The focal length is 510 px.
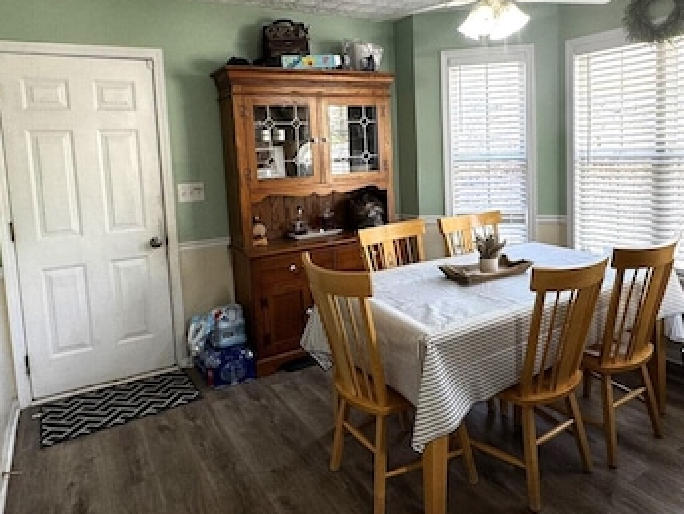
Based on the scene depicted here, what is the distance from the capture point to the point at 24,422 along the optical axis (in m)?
3.16

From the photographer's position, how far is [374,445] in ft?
7.16

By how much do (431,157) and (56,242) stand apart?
262 centimetres

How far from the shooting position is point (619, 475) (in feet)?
7.35

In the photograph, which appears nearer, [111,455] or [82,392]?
[111,455]

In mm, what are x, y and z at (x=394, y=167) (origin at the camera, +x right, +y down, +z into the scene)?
(455, -775, 4198)

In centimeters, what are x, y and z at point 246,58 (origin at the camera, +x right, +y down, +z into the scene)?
(-66, -142, 354)

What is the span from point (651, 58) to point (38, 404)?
4.38m

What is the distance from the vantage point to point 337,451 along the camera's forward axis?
2410 mm

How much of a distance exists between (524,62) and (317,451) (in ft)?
9.84

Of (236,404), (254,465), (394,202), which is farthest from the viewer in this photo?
(394,202)

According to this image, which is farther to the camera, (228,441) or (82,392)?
(82,392)

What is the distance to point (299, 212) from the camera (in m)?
3.81

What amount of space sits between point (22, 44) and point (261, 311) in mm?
2103

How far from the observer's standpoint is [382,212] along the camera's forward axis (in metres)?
3.91

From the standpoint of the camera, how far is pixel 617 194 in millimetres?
3453

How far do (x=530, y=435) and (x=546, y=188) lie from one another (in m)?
2.32

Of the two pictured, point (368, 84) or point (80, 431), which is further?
point (368, 84)

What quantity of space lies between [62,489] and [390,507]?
146cm

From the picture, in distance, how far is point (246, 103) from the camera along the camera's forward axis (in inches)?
130

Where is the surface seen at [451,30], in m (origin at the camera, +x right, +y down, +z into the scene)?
(0.86, -1.76, 3.71)

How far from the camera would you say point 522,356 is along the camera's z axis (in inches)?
80.2

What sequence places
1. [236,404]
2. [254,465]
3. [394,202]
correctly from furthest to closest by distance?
[394,202] → [236,404] → [254,465]
